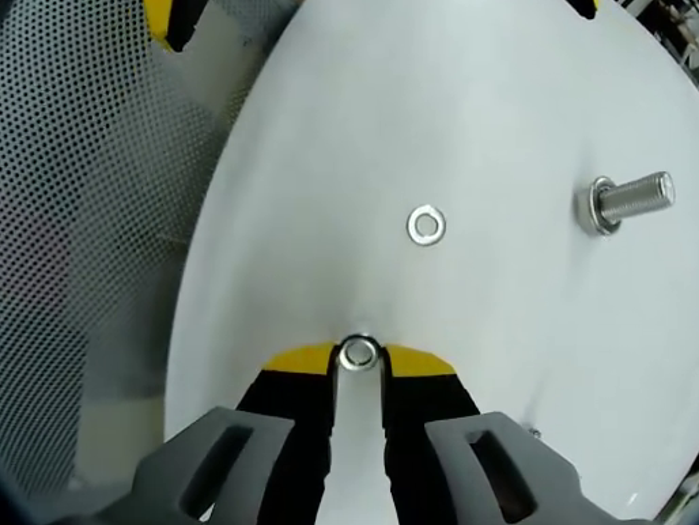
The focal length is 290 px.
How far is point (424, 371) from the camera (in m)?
0.083
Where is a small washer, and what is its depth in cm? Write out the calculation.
Position in the image: (426, 211)
Endpoints: (417, 207), (435, 242)
Span in the image = sqrt((435 - 417)**2 + (242 - 207)**2) = 39 px
Real span ~ 1.9 cm
Distance = focal length * real span / span in the image = 290 * 1.9 / 39 = 14.1 cm
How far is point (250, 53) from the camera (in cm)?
16.7
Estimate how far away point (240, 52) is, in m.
0.160
